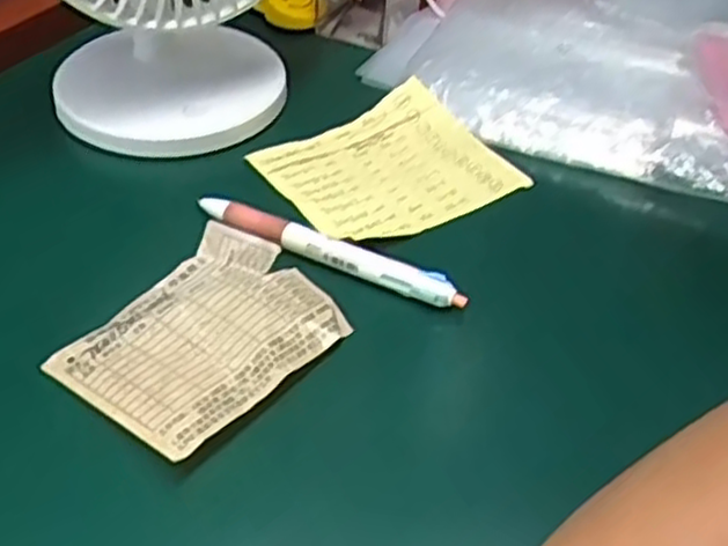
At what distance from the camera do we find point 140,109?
495 mm

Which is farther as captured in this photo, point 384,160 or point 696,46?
point 696,46

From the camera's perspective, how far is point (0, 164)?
47.4 cm

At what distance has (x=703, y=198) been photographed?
466 millimetres

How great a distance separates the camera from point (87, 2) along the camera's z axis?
420mm

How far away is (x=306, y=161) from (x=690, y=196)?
0.692 feet

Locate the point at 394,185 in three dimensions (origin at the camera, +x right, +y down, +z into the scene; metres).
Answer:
(0.017, -0.049, 0.476)

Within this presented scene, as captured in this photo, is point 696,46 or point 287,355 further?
point 696,46

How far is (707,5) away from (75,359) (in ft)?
1.99

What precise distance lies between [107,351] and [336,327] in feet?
0.33

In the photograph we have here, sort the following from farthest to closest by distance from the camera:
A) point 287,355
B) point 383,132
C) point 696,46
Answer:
point 696,46 > point 383,132 > point 287,355

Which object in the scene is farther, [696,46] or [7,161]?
[696,46]

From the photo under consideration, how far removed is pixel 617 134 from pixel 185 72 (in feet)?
0.86

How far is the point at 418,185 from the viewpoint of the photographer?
47.7 centimetres

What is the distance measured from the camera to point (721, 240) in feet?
1.47

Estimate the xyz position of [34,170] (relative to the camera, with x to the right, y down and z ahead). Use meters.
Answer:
(-0.185, -0.058, 0.475)

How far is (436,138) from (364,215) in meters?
0.08

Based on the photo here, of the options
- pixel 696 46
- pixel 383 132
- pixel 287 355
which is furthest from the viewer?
pixel 696 46

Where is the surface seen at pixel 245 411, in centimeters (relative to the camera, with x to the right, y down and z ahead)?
(-4.7, 5.5, 33.6)

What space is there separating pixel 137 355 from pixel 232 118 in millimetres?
181

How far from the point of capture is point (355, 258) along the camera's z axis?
1.334 feet

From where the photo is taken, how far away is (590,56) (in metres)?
0.54

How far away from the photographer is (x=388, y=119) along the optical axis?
1.687 feet
